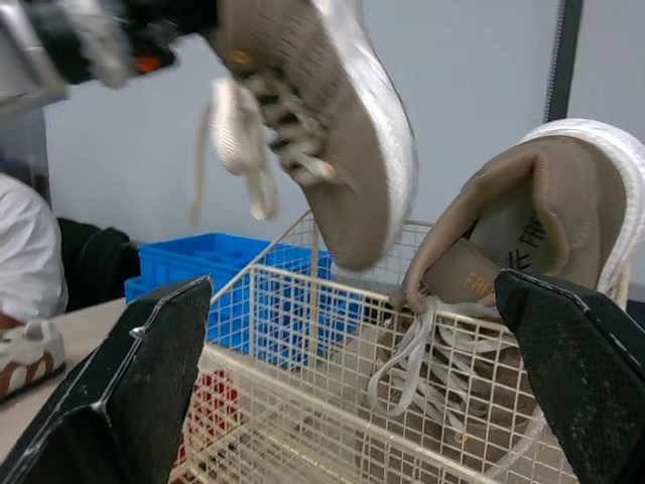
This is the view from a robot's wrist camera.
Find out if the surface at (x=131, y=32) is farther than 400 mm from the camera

no

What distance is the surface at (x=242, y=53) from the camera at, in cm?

Maybe 18.9 cm.

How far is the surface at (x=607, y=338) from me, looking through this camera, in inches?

Approximately 2.6 in.

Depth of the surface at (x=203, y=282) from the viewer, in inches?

3.7 in.

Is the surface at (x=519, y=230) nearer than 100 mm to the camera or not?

no

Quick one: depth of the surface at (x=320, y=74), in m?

About 0.178 m.

